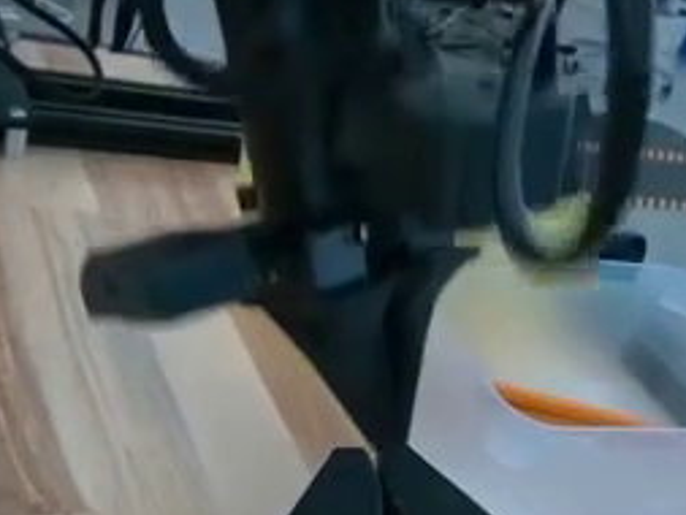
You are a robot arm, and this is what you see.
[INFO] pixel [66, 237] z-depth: 44.0 cm
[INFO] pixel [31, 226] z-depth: 44.0 cm
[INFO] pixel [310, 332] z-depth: 31.2 cm
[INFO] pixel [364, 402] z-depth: 31.3 cm
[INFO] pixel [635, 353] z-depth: 49.3 cm
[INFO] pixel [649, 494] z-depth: 34.9 cm
